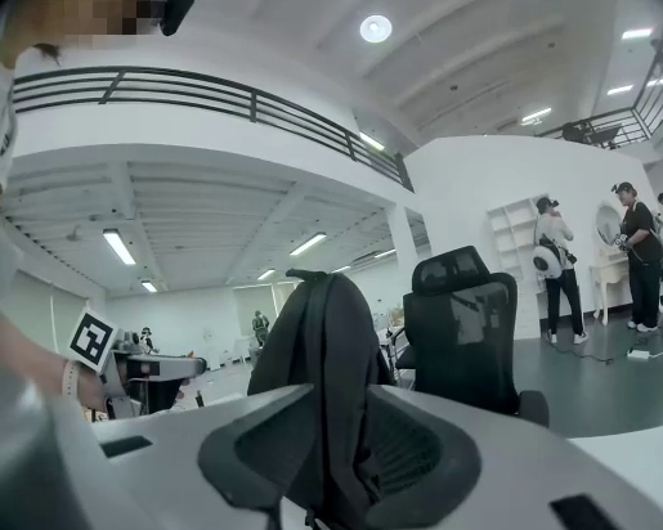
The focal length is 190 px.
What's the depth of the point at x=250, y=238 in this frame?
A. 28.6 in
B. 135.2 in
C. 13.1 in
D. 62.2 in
B. 135.2 in

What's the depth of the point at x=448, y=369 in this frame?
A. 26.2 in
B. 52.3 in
A. 26.2 in

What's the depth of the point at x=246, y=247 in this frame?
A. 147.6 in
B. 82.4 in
A. 147.6 in

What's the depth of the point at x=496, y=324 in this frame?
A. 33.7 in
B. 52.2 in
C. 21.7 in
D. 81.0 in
C. 21.7 in

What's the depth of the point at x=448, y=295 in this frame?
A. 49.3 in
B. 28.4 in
B. 28.4 in

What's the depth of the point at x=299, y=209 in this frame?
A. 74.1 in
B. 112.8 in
B. 112.8 in

